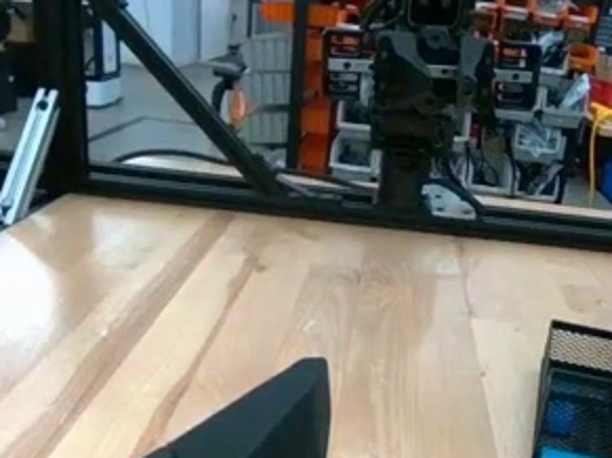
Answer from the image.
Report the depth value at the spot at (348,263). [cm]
63.5 centimetres
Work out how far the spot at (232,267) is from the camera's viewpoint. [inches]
23.9 inches
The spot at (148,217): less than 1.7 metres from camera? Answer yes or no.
Yes
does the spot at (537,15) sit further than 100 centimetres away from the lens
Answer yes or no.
Yes
